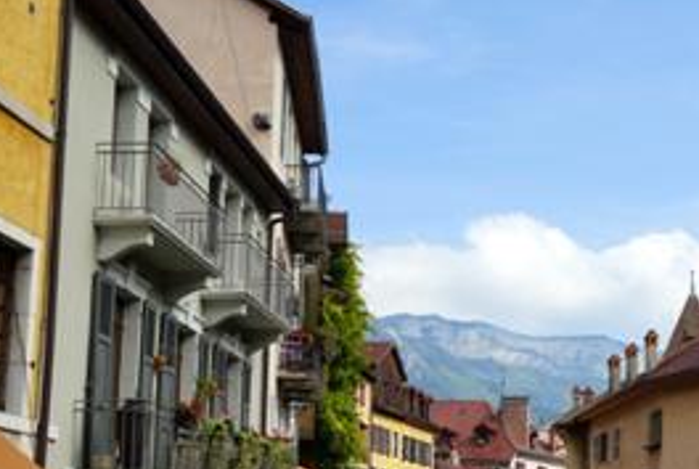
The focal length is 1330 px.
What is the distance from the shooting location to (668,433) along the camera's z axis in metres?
46.6

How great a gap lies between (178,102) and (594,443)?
134 ft

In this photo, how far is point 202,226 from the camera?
2055 cm

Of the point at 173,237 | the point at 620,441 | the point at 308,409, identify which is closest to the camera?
the point at 173,237

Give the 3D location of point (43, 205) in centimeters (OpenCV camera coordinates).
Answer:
(-343, -31, 1551)

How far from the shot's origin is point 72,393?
1651 centimetres

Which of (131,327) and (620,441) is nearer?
(131,327)

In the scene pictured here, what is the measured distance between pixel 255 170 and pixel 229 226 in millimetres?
1338

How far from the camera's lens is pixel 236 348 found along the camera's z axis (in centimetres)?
2420

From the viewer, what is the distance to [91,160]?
17.1 meters

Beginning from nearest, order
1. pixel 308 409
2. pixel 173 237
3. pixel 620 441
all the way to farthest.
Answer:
pixel 173 237 < pixel 308 409 < pixel 620 441

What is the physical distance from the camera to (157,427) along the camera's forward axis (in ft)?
59.6

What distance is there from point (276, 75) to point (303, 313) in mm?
6613

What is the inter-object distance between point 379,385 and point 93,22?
5314 centimetres

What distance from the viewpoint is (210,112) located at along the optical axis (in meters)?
20.9

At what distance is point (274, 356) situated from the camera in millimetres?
28759

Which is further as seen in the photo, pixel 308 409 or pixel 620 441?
pixel 620 441

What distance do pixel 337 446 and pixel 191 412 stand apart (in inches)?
644

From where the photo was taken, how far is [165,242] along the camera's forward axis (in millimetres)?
17917

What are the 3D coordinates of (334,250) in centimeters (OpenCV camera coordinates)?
(-39, 46, 3739)

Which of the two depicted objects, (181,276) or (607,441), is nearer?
(181,276)

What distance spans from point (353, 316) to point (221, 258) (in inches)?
508

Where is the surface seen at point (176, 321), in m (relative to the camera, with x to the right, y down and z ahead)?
(-2.60, 1.33, 20.35)
